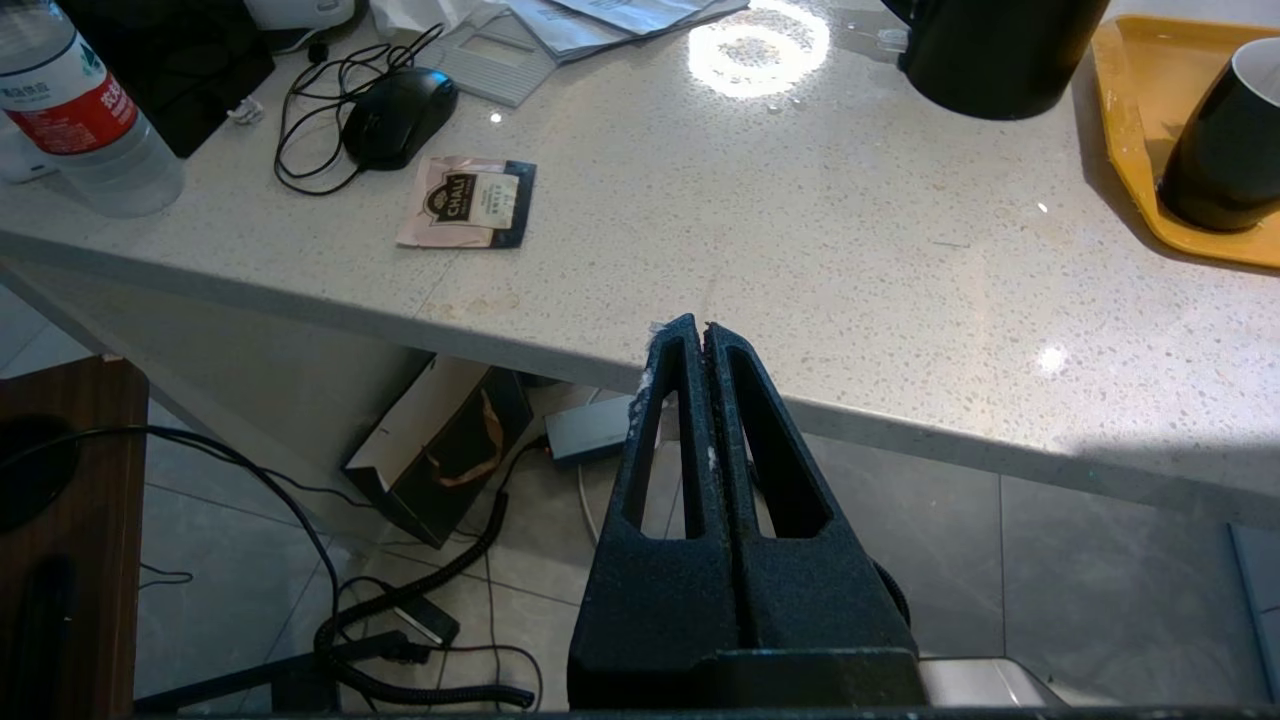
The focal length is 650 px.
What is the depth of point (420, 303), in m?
0.43
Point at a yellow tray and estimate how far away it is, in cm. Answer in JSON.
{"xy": [1162, 56], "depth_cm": 57.2}
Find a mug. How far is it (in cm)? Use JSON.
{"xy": [1220, 186], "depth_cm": 42.8}
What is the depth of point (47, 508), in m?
0.43
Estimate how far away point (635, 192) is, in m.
0.49
